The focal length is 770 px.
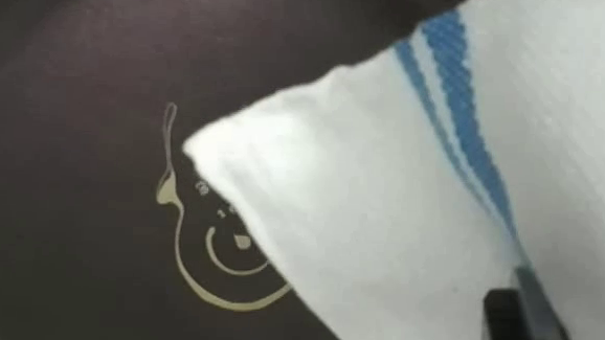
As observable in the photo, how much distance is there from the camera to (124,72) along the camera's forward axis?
0.33 m

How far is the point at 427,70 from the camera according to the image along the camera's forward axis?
153 millimetres

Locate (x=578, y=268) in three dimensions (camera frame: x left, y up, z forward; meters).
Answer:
(-0.046, -0.016, 0.123)

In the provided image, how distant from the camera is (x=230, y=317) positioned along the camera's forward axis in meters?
0.34

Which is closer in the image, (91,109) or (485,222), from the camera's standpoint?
(485,222)

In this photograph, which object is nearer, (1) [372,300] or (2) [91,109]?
(1) [372,300]

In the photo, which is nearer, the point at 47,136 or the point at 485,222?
the point at 485,222

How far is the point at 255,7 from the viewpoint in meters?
0.33

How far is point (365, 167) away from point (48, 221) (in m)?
0.21

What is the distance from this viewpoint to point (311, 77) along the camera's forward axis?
12.89 inches

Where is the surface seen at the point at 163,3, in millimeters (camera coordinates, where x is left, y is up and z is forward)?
(54, 66, 328)

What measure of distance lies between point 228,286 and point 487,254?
198 millimetres

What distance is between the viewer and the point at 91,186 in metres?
0.34

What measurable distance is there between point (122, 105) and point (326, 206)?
0.573 ft

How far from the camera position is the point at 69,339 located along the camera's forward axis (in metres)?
0.35

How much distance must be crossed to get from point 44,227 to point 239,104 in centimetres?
9.8

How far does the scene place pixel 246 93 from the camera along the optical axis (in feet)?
1.08

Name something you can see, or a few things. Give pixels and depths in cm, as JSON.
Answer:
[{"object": "pan", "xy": [79, 276], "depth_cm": 34.7}]
